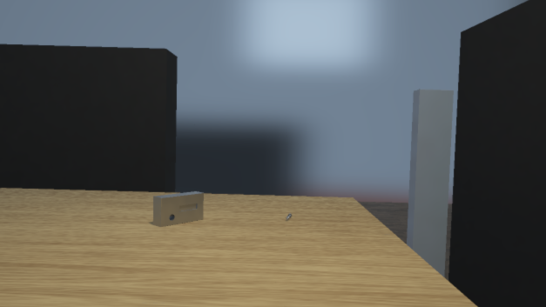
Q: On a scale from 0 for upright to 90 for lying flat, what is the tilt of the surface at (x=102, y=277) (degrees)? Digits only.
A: 90
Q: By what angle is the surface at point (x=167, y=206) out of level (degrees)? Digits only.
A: 90
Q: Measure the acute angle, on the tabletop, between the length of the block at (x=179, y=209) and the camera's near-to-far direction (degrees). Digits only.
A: 41
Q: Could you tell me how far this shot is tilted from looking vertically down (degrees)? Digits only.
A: 86
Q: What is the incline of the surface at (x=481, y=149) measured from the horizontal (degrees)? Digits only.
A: 90
